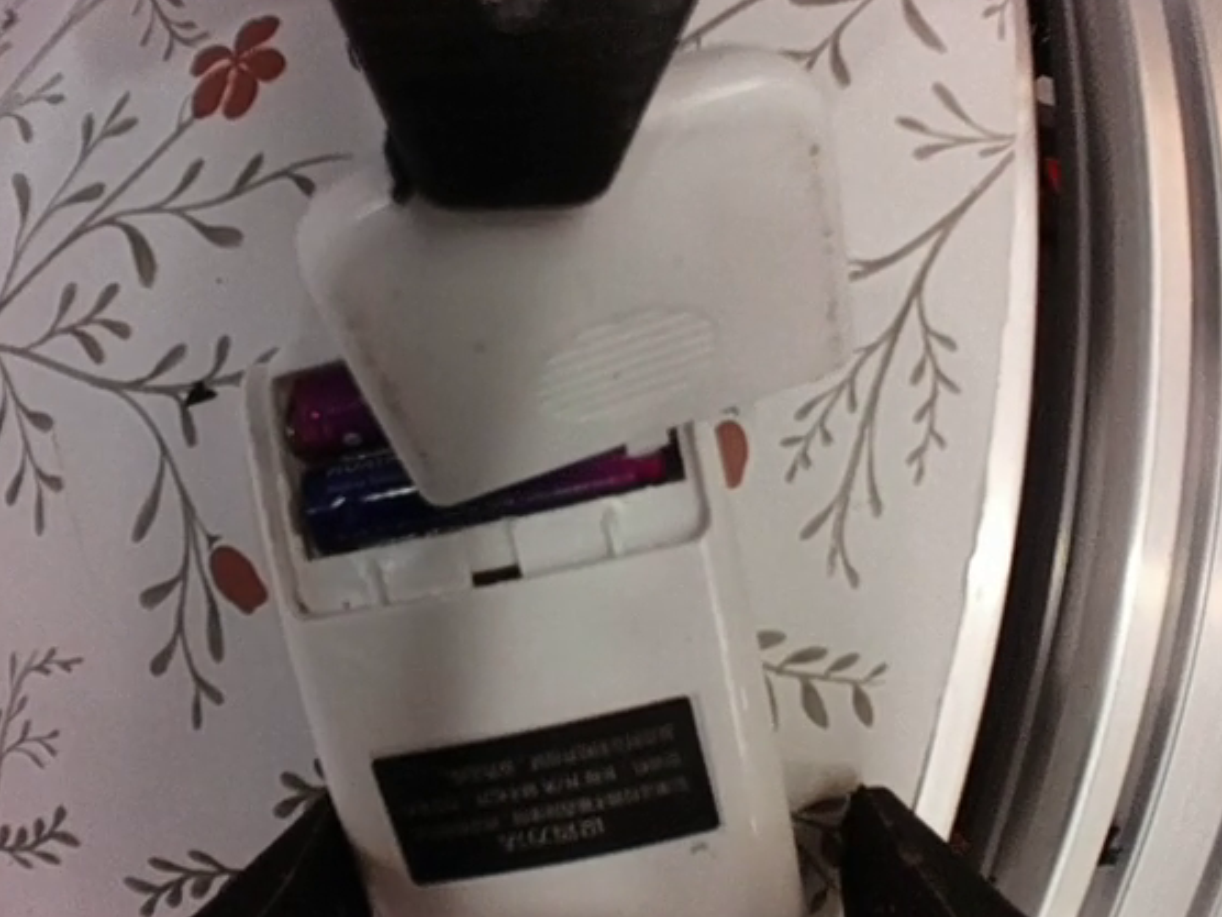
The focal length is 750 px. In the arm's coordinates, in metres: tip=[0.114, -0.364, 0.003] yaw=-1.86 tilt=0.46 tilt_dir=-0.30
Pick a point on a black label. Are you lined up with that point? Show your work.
Black label: at (605, 783)
Spot straight below the gripper: (609, 828)
Offset right in the image ≈ 0.000 m
Offset up in the image ≈ 0.016 m
Image right, in the arm's axes = (cos(yaw), sin(yaw)) = (cos(-1.86), sin(-1.86)) = (-0.285, -0.958)
Image up, in the arm's axes = (-sin(yaw), cos(yaw)) = (0.958, -0.285)
Move = offset right · image right + offset up · image up = 0.000 · (-0.285, -0.958) + 0.016 · (0.958, -0.285) = (0.015, -0.005) m
Goal = tip + move = (0.114, -0.364) + (0.015, -0.005) = (0.129, -0.369) m
Distance to move = √(0.015² + (-0.005)²) = 0.016 m
Lined up (within 0.02 m)? 0.016 < 0.02, so yes
